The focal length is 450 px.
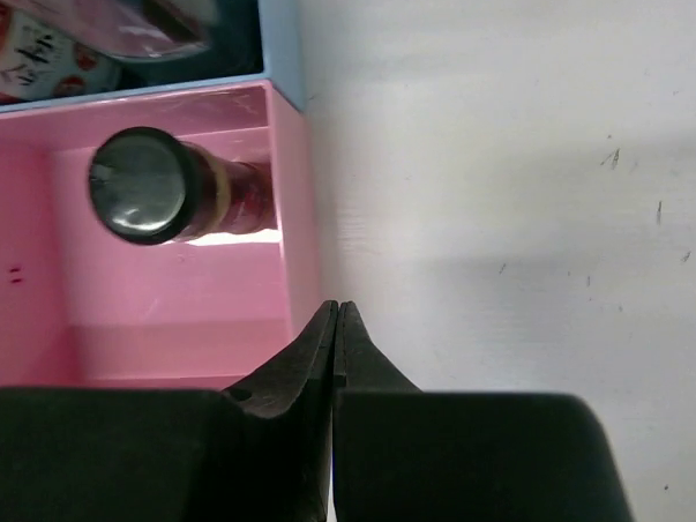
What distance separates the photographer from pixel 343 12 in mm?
248

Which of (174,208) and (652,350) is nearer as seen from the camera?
(174,208)

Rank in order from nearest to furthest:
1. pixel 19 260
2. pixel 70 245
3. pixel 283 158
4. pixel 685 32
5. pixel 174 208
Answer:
pixel 174 208
pixel 283 158
pixel 685 32
pixel 19 260
pixel 70 245

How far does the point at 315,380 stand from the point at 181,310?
0.693 ft

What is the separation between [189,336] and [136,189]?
13.8 cm

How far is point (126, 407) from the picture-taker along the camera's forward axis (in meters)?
0.034

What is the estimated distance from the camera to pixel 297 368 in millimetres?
89

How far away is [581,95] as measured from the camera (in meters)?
0.237

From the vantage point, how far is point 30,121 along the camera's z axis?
215mm

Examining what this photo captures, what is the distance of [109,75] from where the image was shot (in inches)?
8.99

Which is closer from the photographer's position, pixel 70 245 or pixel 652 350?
pixel 652 350

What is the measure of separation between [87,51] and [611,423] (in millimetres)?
332

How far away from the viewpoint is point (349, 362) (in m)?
0.093

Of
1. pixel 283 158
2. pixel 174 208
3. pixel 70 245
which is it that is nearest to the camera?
pixel 174 208

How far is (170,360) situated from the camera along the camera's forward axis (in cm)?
27.7

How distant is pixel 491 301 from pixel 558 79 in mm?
126

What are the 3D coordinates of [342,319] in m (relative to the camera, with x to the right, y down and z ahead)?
(-0.002, 0.016, 0.124)

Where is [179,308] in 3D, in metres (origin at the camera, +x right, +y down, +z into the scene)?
(-0.101, 0.029, 0.273)

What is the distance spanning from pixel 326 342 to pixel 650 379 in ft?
0.748

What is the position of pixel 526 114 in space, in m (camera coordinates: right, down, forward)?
(0.097, -0.079, 0.241)

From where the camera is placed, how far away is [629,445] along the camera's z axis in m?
0.251

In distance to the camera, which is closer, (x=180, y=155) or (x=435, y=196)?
(x=180, y=155)

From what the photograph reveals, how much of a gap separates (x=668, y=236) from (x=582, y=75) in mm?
98
